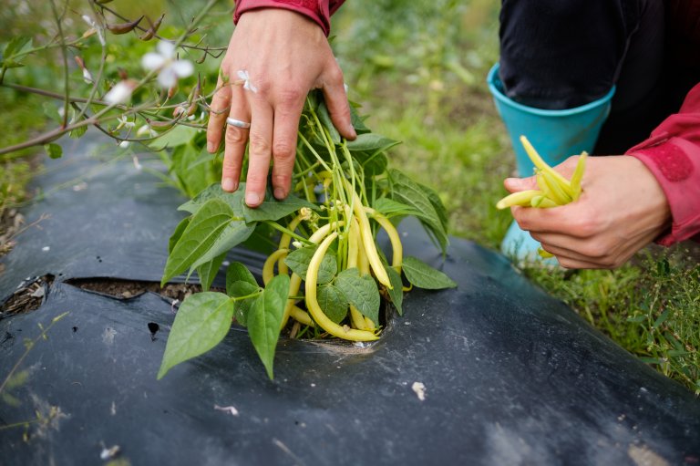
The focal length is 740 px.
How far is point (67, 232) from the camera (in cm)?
89.4
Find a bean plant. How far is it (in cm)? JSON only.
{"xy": [308, 248], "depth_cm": 71.7}
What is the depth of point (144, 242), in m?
0.87
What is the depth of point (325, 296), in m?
0.72
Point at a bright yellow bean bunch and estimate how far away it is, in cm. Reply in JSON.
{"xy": [547, 184], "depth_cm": 65.6}
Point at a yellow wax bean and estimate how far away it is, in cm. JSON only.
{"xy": [314, 302], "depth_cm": 71.5}
